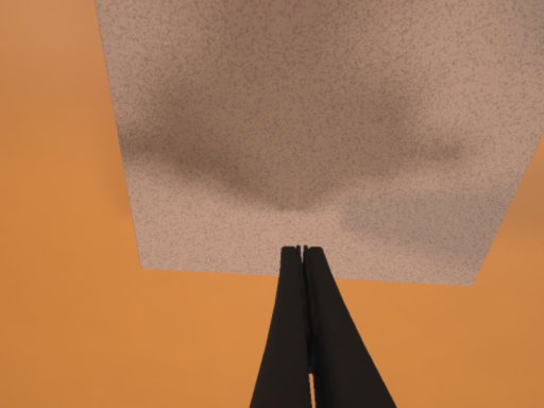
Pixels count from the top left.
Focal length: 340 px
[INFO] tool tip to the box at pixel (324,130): 5 centimetres
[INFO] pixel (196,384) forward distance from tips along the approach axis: 8 centimetres
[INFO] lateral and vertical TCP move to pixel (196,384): 7 centimetres left, then 19 centimetres down
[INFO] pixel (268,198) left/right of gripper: left
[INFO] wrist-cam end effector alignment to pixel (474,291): 12 centimetres right, then 8 centimetres down
